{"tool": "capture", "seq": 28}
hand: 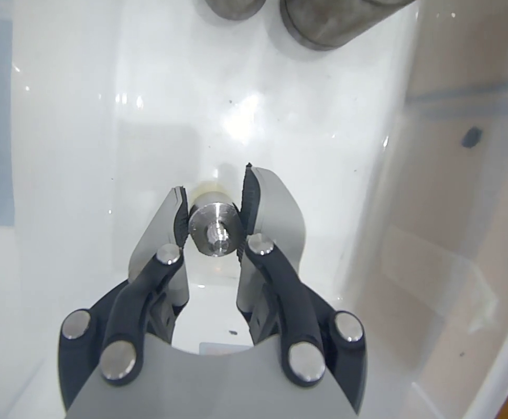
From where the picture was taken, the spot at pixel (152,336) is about 63 millimetres away.
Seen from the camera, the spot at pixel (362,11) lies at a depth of 95 millimetres.
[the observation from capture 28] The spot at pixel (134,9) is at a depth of 120 millimetres.
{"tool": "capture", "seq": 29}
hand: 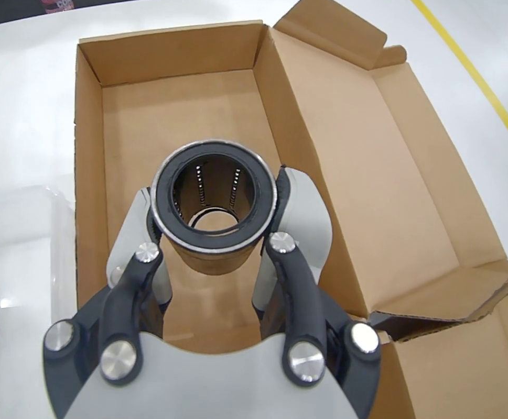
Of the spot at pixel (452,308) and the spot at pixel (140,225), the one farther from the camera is the spot at pixel (452,308).
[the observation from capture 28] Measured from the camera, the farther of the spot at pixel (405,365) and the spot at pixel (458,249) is the spot at pixel (405,365).
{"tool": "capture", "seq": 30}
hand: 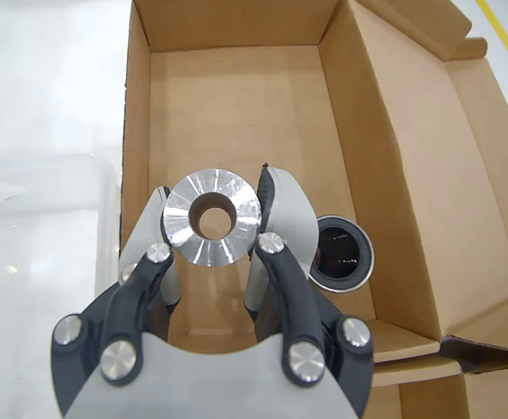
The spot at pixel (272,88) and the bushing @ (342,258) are 195 millimetres apart.
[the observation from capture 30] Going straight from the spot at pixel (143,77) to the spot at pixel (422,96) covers 283 millimetres.
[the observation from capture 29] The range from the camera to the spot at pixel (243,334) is 229 millimetres.
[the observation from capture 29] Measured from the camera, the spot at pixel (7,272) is 221 millimetres away.
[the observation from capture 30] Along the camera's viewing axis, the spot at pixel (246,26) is 255 millimetres out.
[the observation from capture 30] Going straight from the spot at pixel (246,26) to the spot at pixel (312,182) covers 185 millimetres.
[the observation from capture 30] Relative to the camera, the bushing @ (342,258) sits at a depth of 193 millimetres.
